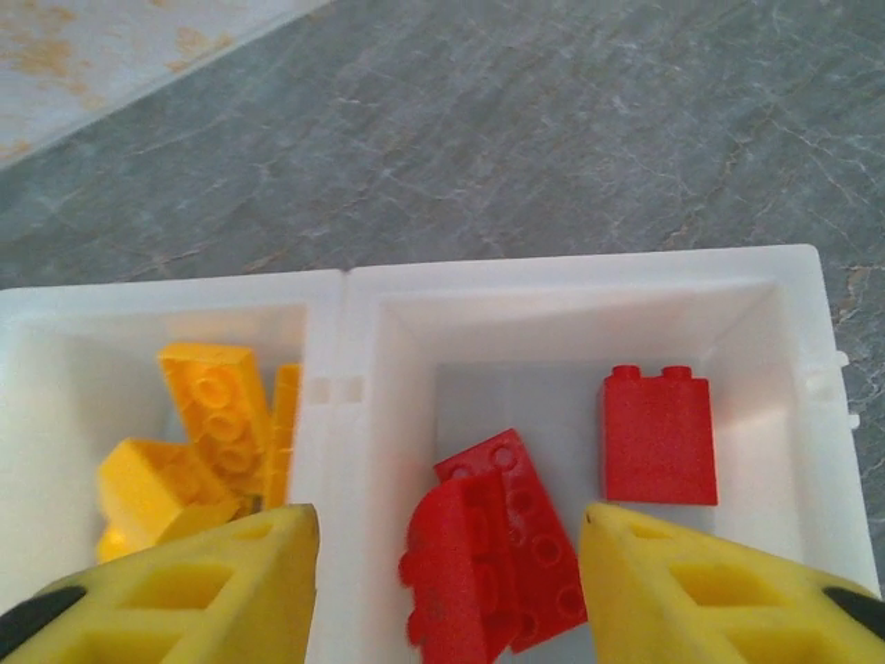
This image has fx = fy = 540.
Give me the range from the camera to the red lego at pixel (x=658, y=459). Use cm. Leave out the unit. Answer: 16.4
how wide the red lego at pixel (x=658, y=459) is in cm? Leave out the unit. Answer: 3.2
Tell me how far into the scene the red two-by-three brick at pixel (x=457, y=566) sits, measured from the camera. Use cm. Leave out the unit. Answer: 14.1
